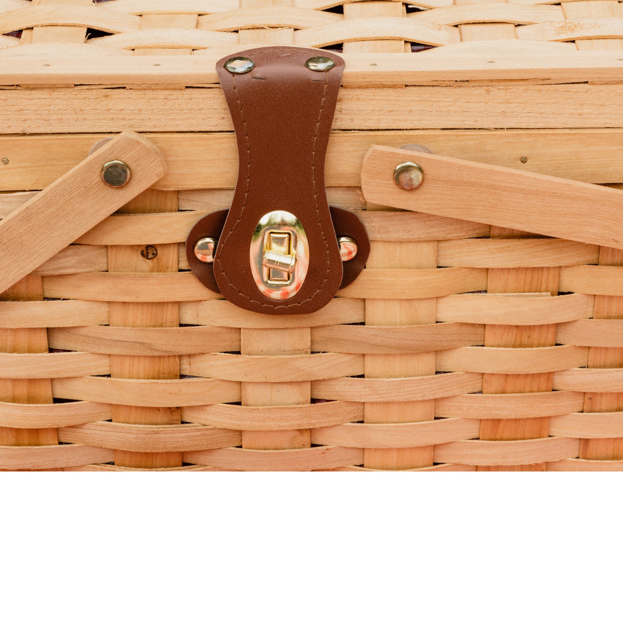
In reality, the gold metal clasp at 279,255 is 0.022 m wide.
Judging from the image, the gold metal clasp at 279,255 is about 0.035 m long.
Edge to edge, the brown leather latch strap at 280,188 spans 0.049 m.
